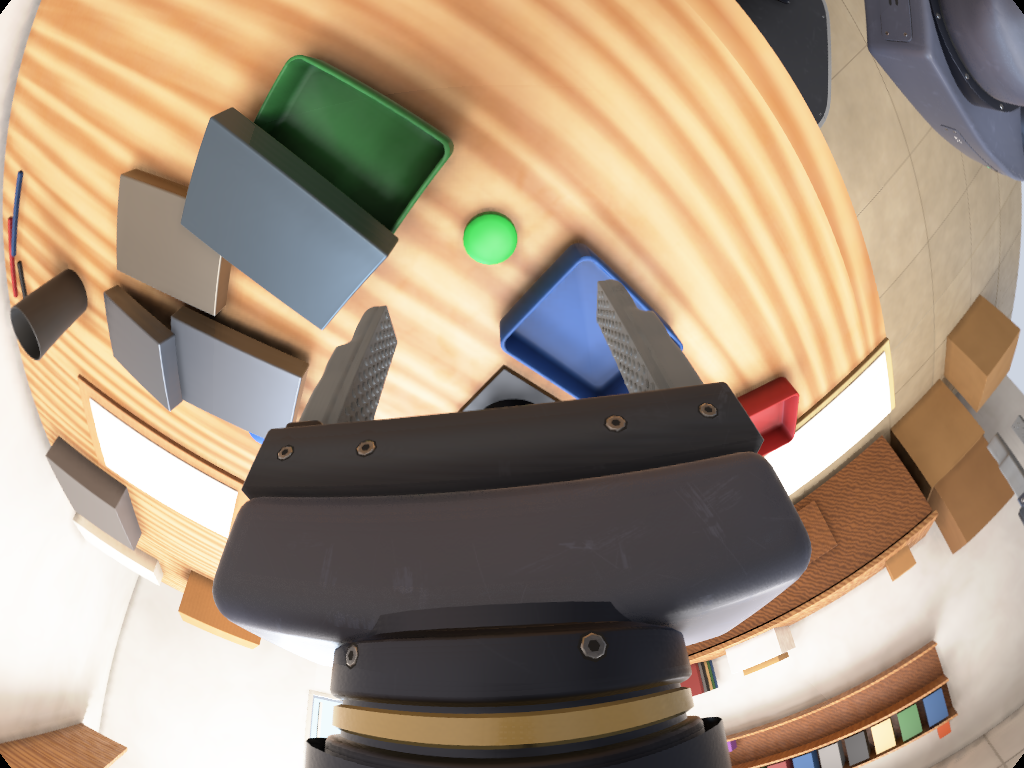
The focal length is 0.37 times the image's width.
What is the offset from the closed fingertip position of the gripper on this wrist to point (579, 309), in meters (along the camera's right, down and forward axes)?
(0.064, -0.031, 0.149)

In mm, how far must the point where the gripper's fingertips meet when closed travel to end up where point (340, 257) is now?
120

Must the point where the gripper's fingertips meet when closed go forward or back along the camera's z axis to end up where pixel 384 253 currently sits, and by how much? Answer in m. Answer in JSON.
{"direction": "forward", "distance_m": 0.047}

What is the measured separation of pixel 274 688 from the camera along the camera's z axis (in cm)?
142.7

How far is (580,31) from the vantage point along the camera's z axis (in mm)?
173

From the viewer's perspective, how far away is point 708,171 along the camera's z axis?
0.237 meters

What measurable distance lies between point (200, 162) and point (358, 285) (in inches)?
5.62

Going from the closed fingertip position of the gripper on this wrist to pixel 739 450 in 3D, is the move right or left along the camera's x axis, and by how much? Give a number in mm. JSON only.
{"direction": "right", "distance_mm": 53}

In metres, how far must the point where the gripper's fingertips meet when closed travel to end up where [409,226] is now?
0.147

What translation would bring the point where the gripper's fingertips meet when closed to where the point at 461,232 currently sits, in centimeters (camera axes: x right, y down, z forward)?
(-2.9, -8.1, 10.5)

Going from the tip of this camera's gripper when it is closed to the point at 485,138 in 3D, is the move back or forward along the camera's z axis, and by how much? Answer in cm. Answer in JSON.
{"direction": "forward", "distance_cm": 6.1}

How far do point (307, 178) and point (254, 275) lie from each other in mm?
93

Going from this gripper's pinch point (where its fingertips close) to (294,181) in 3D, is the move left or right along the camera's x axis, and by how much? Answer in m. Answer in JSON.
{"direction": "left", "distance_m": 0.115}

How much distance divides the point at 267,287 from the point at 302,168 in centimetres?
9.9

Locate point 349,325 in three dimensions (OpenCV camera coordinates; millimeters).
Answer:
(-141, -51, 308)

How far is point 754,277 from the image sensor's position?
29.6 cm

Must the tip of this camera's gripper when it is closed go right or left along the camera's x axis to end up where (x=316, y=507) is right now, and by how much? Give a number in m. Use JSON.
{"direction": "left", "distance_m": 0.028}

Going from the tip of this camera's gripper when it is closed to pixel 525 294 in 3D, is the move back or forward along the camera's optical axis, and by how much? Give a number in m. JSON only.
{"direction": "forward", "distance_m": 0.133}

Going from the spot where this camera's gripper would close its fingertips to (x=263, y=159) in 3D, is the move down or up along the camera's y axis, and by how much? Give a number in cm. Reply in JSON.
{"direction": "up", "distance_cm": 9.6}

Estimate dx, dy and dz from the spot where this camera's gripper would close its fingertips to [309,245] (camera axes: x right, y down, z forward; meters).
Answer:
(-0.119, -0.055, 0.044)
